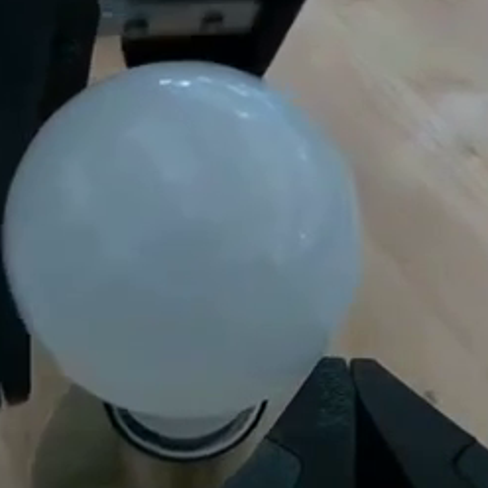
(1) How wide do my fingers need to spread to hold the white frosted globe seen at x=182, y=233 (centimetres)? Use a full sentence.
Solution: The span of the white frosted globe seen at x=182, y=233 from edge to edge is 5.7 cm.
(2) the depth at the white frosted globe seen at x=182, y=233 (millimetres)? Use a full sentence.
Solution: The estimated depth of the white frosted globe seen at x=182, y=233 from the camera is 97 mm.
